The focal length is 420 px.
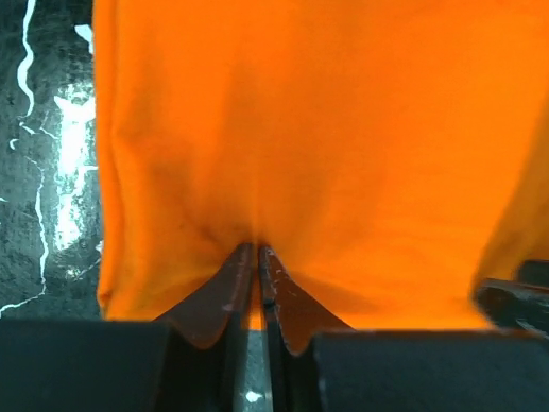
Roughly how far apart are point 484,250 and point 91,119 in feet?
0.487

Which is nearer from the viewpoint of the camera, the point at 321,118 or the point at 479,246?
the point at 321,118

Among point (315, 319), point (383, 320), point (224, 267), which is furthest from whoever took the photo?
point (383, 320)

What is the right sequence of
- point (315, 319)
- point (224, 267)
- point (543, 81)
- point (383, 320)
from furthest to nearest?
point (383, 320), point (543, 81), point (224, 267), point (315, 319)

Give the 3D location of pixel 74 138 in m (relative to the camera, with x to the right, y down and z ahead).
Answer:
(-0.065, -0.022, 0.132)

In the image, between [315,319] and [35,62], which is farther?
[35,62]

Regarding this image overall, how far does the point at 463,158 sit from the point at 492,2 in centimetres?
5.0

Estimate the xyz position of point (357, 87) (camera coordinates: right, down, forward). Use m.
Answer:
(0.026, -0.038, 0.133)

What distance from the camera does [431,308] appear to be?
0.164 m

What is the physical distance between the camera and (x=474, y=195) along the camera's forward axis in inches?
5.97

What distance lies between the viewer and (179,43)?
12.0 centimetres

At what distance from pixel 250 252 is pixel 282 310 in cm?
5.3

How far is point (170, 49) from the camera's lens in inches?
4.74

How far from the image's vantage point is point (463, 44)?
135 mm

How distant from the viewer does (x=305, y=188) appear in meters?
0.141

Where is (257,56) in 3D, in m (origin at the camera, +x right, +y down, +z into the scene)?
(-0.005, -0.045, 0.126)

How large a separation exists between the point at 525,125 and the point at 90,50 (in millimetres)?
147

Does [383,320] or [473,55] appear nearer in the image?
[473,55]

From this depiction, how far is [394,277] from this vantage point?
6.18 inches

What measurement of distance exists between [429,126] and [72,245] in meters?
0.130

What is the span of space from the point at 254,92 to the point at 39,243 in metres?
0.090

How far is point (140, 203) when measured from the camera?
130 mm

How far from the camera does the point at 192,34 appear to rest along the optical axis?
12.0cm
